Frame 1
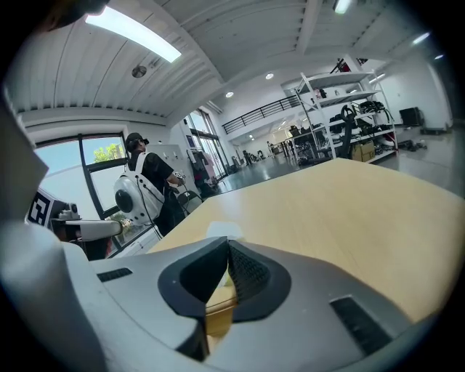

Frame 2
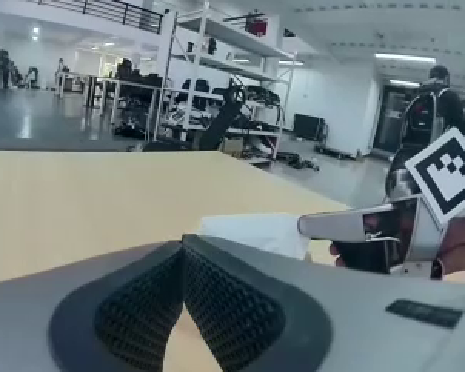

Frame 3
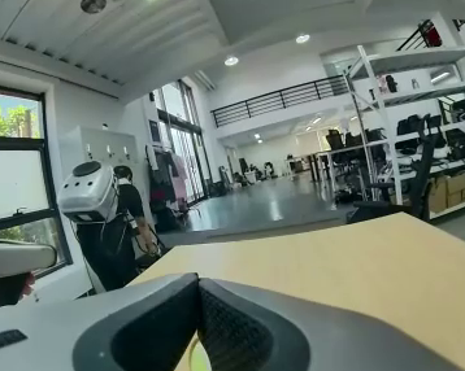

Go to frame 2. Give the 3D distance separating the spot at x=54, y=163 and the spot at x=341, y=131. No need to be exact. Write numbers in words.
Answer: Six hundred forty-one centimetres.
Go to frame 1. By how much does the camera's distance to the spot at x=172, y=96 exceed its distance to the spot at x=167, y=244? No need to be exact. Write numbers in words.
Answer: One hundred forty-one centimetres.
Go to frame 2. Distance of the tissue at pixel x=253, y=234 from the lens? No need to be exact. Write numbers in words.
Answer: Twenty-seven centimetres.
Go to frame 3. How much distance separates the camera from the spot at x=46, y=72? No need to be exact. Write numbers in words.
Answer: One hundred forty centimetres.
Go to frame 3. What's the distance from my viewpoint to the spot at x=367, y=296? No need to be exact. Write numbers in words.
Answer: Thirty-five centimetres.
